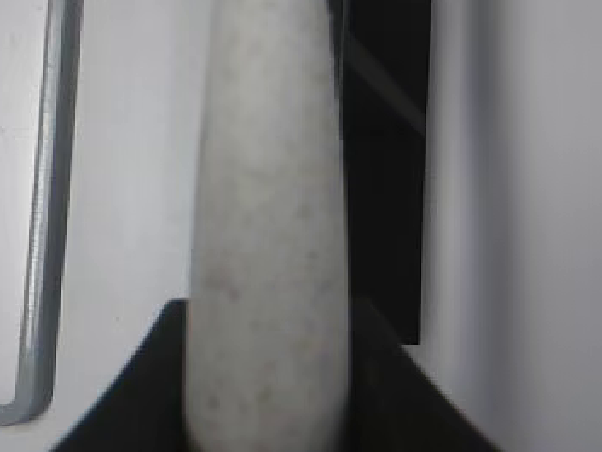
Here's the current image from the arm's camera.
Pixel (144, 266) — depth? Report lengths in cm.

Around 31.1 cm

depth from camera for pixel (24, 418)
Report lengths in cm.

Around 30.5 cm

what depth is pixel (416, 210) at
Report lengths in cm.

Around 30.2 cm

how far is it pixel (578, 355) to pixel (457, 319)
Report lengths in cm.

Around 4.3 cm

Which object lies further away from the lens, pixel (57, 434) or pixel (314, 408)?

Pixel (57, 434)

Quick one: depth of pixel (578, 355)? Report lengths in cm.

Around 30.1 cm

